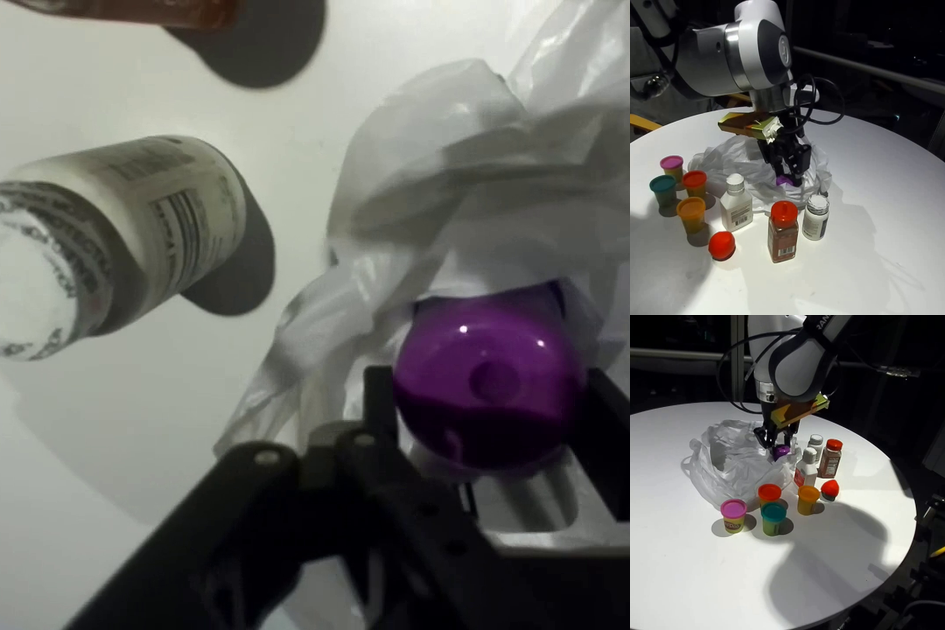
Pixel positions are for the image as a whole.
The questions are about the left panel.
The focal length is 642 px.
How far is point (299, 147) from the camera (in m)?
0.200
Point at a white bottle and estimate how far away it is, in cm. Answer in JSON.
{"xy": [97, 245], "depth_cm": 14.4}
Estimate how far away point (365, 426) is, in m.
0.131
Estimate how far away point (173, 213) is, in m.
0.168
